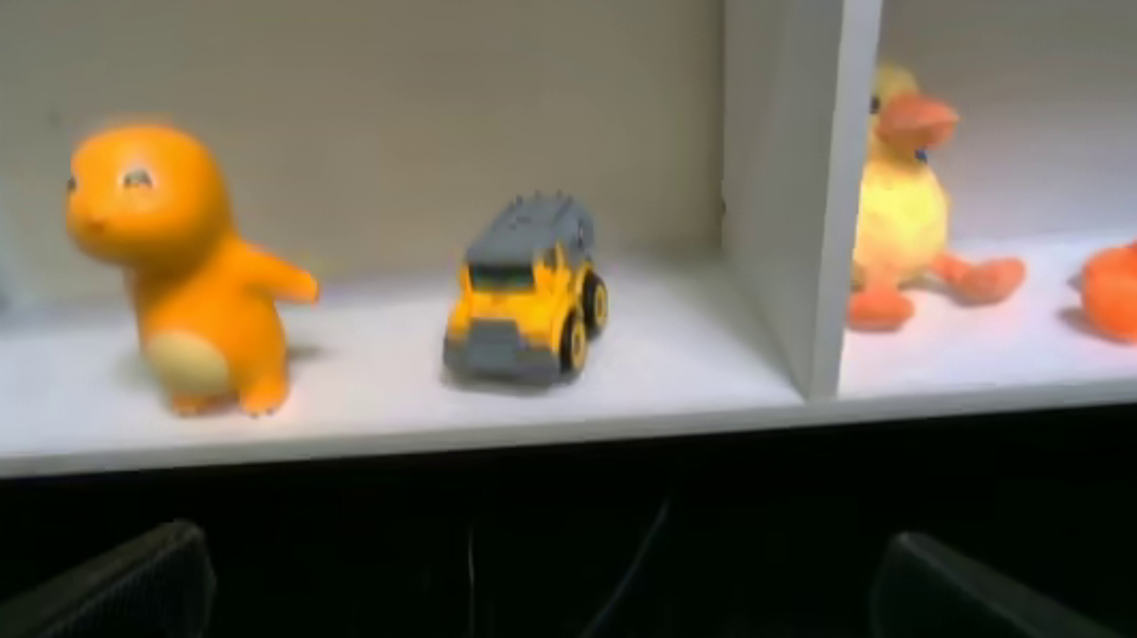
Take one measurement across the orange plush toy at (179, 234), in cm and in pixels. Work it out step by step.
Real span ≈ 14.1 cm
Edges: (117, 128), (280, 405)
Span in the image = sqrt((280 - 117)^2 + (405 - 128)^2) = 321 px
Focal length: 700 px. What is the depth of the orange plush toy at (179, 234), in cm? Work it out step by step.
Distance = focal length * real span / span in the image = 700 * 14.1 / 321 = 30.7 cm
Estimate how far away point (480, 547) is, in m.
0.381
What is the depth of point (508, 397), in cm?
32.7
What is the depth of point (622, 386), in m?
0.324
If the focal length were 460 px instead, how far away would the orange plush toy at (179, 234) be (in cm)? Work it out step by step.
Distance = focal length * real span / span in the image = 460 * 14.1 / 321 = 20.2 cm
